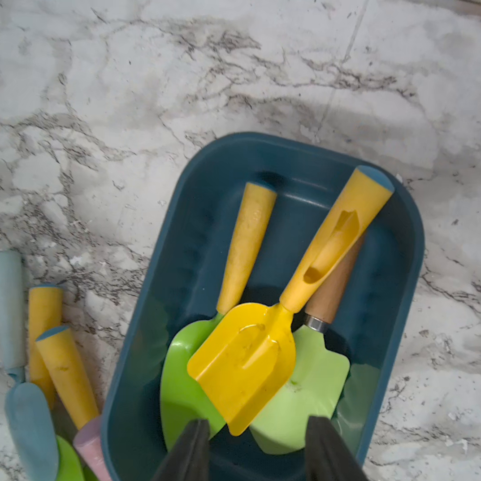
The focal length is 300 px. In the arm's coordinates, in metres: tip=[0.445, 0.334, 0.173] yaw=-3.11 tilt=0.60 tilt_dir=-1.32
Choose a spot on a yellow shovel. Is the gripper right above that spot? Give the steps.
Yellow shovel: pixel (243, 363)
Where the gripper would land: (276, 367)
Gap right in the image ≈ -0.023 m
Gap up in the image ≈ 0.002 m
Image right, in the arm's axes = (cos(yaw), sin(yaw)) = (cos(-3.11), sin(-3.11)) = (-1.000, -0.032)
Image up, in the arm's axes = (-sin(yaw), cos(yaw)) = (0.032, -1.000)
Move = gap right * image right + gap up * image up = -0.023 * (-1.000, -0.032) + 0.002 * (0.032, -1.000) = (0.023, -0.001) m
New position = tip + move = (0.445, 0.334) + (0.023, -0.001) = (0.468, 0.333) m
Distance to move = sqrt(0.023^2 + (-0.001)^2) = 0.023 m
Lined up (within 0.02 m)? 0.023 >= 0.02, so no
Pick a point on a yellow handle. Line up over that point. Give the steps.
Yellow handle: pixel (369, 189)
Where the gripper would land: (276, 367)
Gap right in the image ≈ 0.058 m
Gap up in the image ≈ 0.103 m
Image right, in the arm's axes = (cos(yaw), sin(yaw)) = (cos(-3.11), sin(-3.11)) = (-1.000, -0.032)
Image up, in the arm's axes = (-sin(yaw), cos(yaw)) = (0.032, -1.000)
Move = gap right * image right + gap up * image up = 0.058 * (-1.000, -0.032) + 0.103 * (0.032, -1.000) = (-0.055, -0.105) m
New position = tip + move = (0.445, 0.334) + (-0.055, -0.105) = (0.390, 0.229) m
Distance to move = sqrt((-0.055)^2 + (-0.105)^2) = 0.119 m
Already lined up (within 0.02 m)? 0.119 >= 0.02, so no
